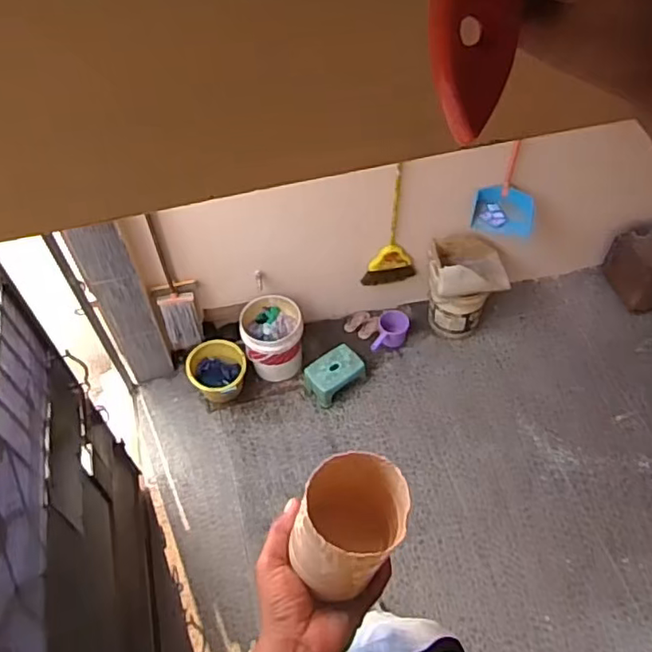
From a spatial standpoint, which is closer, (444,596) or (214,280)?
(444,596)

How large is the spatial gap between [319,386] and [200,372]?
581mm

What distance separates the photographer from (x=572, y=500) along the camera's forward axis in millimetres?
2589

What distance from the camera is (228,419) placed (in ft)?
9.286

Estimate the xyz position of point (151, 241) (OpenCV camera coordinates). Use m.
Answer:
(-0.737, -0.356, 2.524)

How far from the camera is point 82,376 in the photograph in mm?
2115

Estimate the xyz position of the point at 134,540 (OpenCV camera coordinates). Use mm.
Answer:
(-765, 857, 2379)

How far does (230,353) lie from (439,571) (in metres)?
1.349

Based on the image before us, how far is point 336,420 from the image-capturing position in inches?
112.75

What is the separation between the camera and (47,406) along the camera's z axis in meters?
1.780

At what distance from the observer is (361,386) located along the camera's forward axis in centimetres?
296.5

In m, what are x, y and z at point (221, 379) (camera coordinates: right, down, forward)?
(-0.505, 0.259, 2.875)

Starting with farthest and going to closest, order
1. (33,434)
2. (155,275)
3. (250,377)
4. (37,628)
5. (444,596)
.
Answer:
1. (250,377)
2. (155,275)
3. (444,596)
4. (33,434)
5. (37,628)

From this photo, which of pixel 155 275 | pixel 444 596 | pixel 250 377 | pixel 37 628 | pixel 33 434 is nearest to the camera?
pixel 37 628

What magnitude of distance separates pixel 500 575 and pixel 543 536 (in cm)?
26.8

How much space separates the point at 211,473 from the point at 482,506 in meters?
1.205

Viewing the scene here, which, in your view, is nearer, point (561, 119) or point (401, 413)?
point (561, 119)

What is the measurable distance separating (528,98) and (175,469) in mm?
2670

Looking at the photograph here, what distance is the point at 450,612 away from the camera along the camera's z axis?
7.524 feet

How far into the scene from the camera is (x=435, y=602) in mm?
2326

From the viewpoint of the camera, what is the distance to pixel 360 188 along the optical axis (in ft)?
9.509

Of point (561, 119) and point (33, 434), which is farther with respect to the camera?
point (33, 434)

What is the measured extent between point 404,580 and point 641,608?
0.904 meters
